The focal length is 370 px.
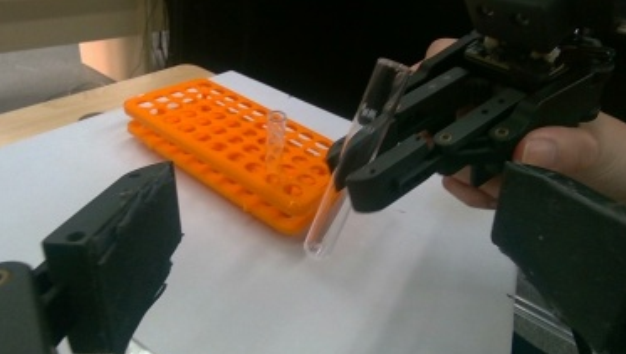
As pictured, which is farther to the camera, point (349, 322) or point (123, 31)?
point (123, 31)

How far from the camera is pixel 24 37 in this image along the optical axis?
1.325 meters

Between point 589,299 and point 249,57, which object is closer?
point 589,299

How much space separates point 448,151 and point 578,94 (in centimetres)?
6.3

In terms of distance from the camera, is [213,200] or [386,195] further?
[213,200]

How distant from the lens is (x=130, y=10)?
1.606 meters

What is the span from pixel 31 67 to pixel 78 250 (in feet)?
8.028

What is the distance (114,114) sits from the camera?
0.449 meters

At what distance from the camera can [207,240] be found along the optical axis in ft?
1.042

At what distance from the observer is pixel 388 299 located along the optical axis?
12.06 inches

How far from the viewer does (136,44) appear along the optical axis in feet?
5.624

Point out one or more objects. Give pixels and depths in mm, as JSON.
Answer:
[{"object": "tube", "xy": [351, 163], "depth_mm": 164}]

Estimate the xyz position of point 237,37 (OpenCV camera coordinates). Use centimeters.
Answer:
(-28.8, -53.0, 136.8)

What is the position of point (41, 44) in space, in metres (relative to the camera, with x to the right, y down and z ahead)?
(-1.077, -0.526, 1.385)

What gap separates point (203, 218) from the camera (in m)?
0.339

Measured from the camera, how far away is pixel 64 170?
351 millimetres

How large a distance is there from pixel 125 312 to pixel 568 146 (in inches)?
6.69

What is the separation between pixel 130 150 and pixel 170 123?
6.3cm
